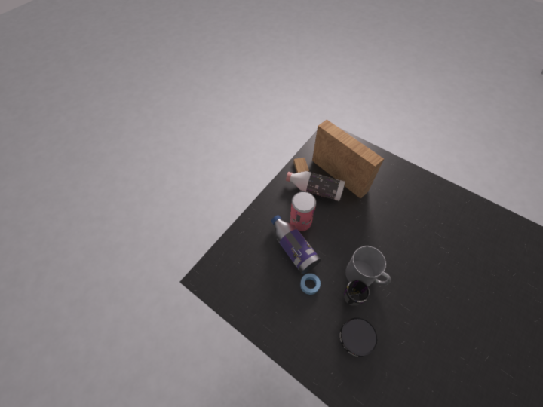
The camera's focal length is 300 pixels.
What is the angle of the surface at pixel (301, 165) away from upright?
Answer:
about 90°
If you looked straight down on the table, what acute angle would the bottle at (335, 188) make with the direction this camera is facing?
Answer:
about 70°
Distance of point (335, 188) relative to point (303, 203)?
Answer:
about 15.4 centimeters
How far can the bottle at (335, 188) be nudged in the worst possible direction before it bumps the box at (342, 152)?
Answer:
about 1.4 centimeters
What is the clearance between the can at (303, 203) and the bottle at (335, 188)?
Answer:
about 6.6 centimeters
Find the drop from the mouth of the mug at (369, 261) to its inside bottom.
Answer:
about 9.7 centimeters
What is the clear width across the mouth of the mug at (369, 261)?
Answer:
about 7.9 centimeters
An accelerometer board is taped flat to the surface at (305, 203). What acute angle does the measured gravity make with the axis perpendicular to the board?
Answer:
about 0°
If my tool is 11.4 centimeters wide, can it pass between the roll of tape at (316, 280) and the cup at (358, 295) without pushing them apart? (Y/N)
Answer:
N
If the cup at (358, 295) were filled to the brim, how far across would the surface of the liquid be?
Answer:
about 5.1 centimeters
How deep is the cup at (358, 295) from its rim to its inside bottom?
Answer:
about 6.8 centimeters
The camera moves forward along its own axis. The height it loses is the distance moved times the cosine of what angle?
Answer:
about 31°
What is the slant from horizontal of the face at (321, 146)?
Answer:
about 90°
